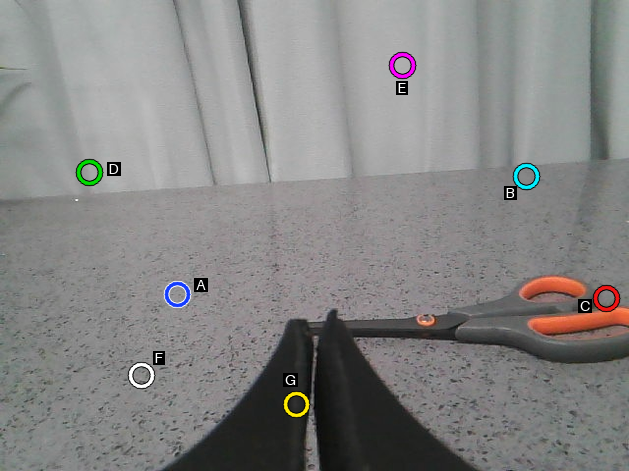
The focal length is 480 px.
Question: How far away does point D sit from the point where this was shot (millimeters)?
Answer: 617 mm

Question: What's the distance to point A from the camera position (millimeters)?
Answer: 355 mm

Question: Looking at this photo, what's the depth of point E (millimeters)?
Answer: 573 mm

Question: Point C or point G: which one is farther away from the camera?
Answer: Point C

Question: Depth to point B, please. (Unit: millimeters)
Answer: 554 mm

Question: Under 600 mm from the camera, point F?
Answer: Yep

